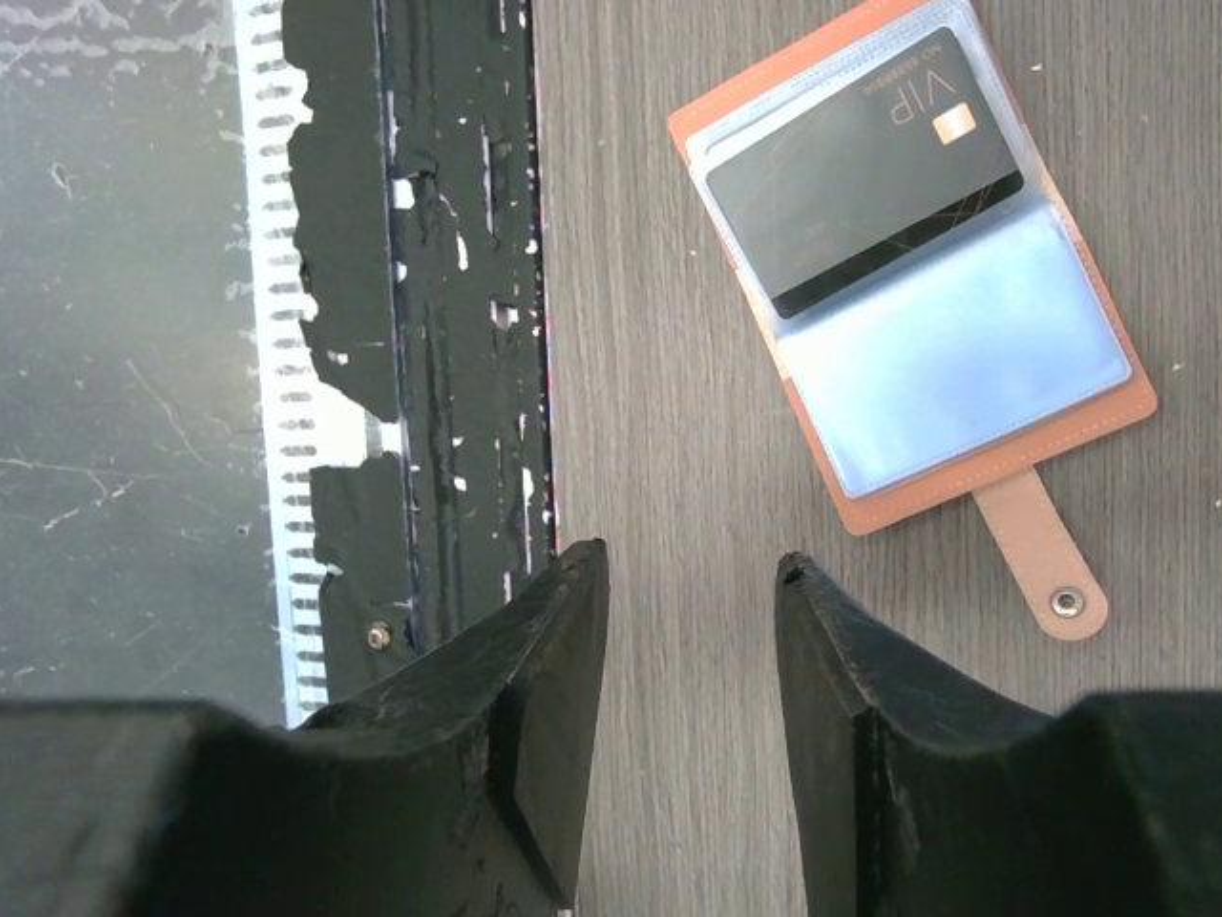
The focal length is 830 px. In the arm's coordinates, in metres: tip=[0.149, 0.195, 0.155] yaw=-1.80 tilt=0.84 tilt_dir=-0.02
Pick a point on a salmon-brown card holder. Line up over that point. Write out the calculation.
Salmon-brown card holder: pixel (907, 253)
Where the gripper would land: (783, 495)
Gap right in the picture ≈ 0.042 m
Gap up in the picture ≈ 0.080 m
Picture right, in the arm's axes = (cos(yaw), sin(yaw)) = (cos(-1.80), sin(-1.80)) = (-0.227, -0.974)
Picture up, in the arm's axes = (-sin(yaw), cos(yaw)) = (0.974, -0.227)
Move = gap right × picture right + gap up × picture up = 0.042 × (-0.227, -0.974) + 0.080 × (0.974, -0.227) = (0.068, -0.059) m
Target = tip + move = (0.149, 0.195) + (0.068, -0.059) = (0.217, 0.136) m
Distance to move = √(0.068² + (-0.059)²) = 0.090 m
Lined up to begin with (within 0.02 m)? 0.090 ≥ 0.02, so no
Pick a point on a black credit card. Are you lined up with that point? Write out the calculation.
Black credit card: pixel (884, 167)
Where the gripper would land: (783, 495)
Gap right in the picture ≈ 0.034 m
Gap up in the picture ≈ 0.105 m
Picture right, in the arm's axes = (cos(yaw), sin(yaw)) = (cos(-1.80), sin(-1.80)) = (-0.227, -0.974)
Picture up, in the arm's axes = (-sin(yaw), cos(yaw)) = (0.974, -0.227)
Move = gap right × picture right + gap up × picture up = 0.034 × (-0.227, -0.974) + 0.105 × (0.974, -0.227) = (0.095, -0.057) m
Target = tip + move = (0.149, 0.195) + (0.095, -0.057) = (0.244, 0.138) m
Distance to move = √(0.095² + (-0.057)²) = 0.111 m
Lined up (within 0.02 m)? 0.111 ≥ 0.02, so no
